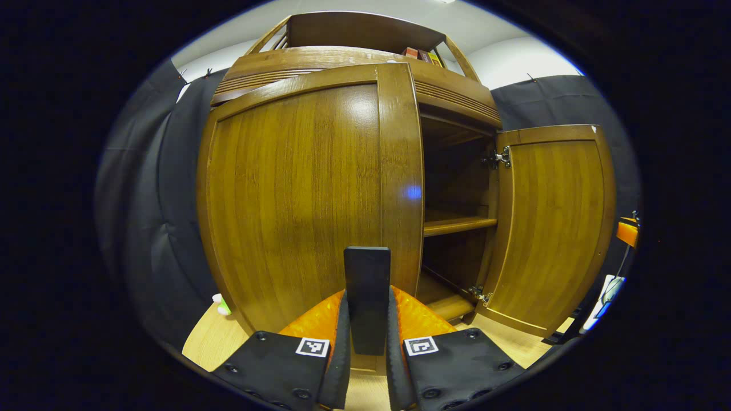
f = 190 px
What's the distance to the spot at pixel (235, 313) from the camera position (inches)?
8.1 in, roughly.
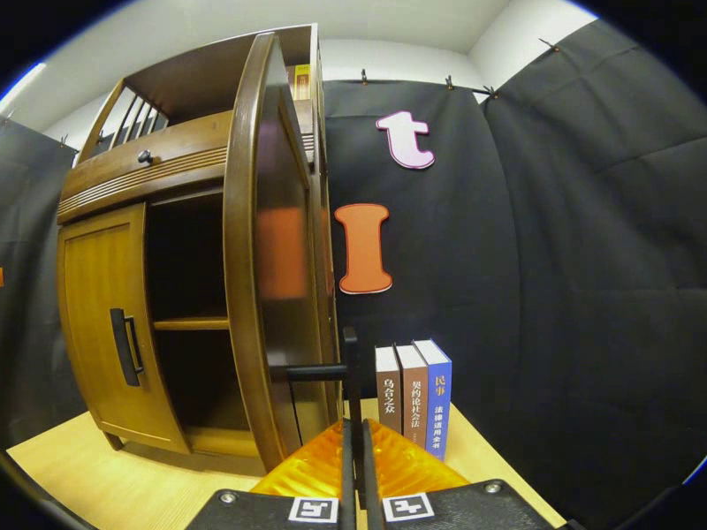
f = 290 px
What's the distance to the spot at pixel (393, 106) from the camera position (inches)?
37.8 in, roughly.
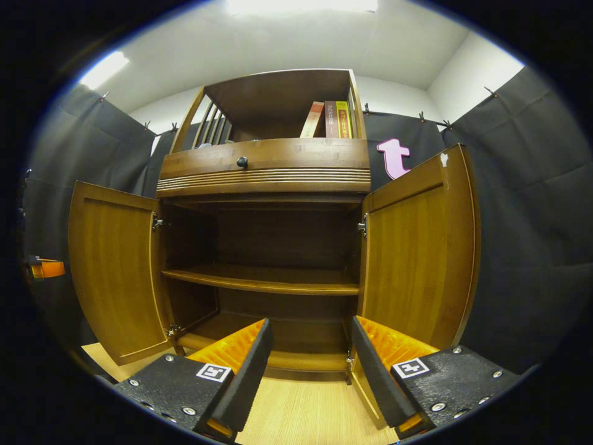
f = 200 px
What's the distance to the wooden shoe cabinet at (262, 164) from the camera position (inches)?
17.3 in, roughly.
